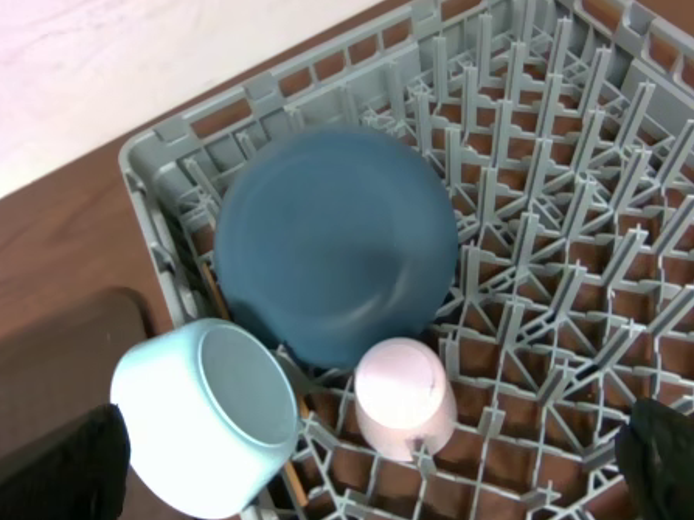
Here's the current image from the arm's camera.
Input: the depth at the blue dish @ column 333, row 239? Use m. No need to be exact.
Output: 0.36
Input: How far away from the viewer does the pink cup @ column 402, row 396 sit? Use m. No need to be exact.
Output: 0.30
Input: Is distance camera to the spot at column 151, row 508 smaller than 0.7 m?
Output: yes
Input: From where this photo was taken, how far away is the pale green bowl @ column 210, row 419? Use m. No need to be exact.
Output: 0.26
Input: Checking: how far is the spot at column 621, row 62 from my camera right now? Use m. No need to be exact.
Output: 0.48
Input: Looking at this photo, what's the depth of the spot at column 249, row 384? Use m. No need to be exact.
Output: 0.30
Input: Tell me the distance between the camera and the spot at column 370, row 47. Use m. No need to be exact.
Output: 0.53
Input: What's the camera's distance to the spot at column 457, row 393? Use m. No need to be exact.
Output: 0.40
